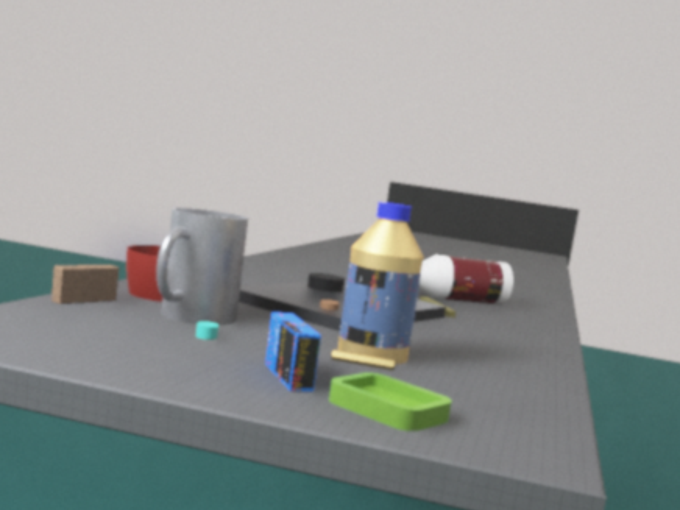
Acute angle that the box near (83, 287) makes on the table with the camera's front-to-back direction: 37°
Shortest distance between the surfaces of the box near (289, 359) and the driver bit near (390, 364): 0.05 metres
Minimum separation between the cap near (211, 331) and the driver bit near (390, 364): 0.11 metres
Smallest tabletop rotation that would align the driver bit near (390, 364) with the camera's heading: 80°
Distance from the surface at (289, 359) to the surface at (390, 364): 0.13 metres
